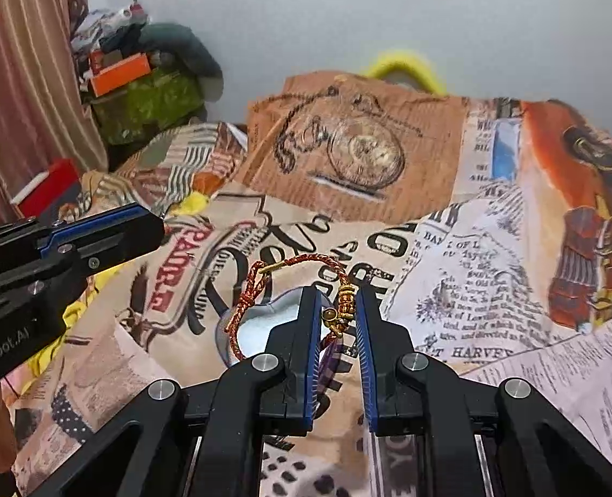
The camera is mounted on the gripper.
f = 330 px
### What's the range from the camera to the spot at (108,127) (cm)?
Approx. 142 cm

### Can you tell how far the spot at (404,186) is from the camera (cm)?
Approx. 51 cm

### Find out if the spot at (113,132) is farther than 230 cm from the camera
Write 1 for yes and 0 for no.
0

### From the camera's viewpoint, is the spot at (312,159) closer in than the spot at (249,235)? Write 1 for yes and 0 for no.
0

